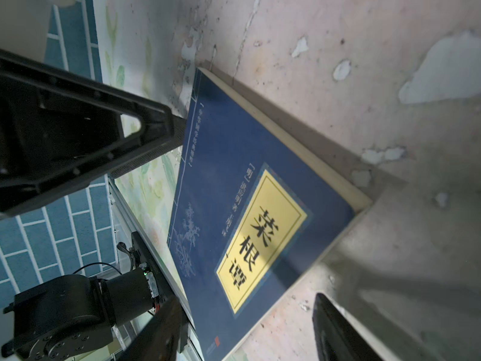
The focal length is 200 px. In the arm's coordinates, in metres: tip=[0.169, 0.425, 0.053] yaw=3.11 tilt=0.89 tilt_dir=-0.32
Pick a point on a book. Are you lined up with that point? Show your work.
Book: pixel (265, 206)
Spot straight below the gripper: (267, 287)
Error right in the image ≈ -0.004 m
Error up in the image ≈ 0.040 m
Image right, in the arm's axes = (cos(yaw), sin(yaw)) = (cos(3.11), sin(3.11)) = (-1.000, 0.032)
Image up, in the arm's axes = (-sin(yaw), cos(yaw)) = (-0.032, -1.000)
Move = error right × image right + error up × image up = -0.004 × (-1.000, 0.032) + 0.040 × (-0.032, -1.000) = (0.003, -0.040) m
Goal = tip + move = (0.169, 0.425) + (0.003, -0.040) = (0.172, 0.385) m
Length of the move = √(0.003² + (-0.040)²) = 0.040 m
Lined up (within 0.02 m)? 0.040 ≥ 0.02, so no
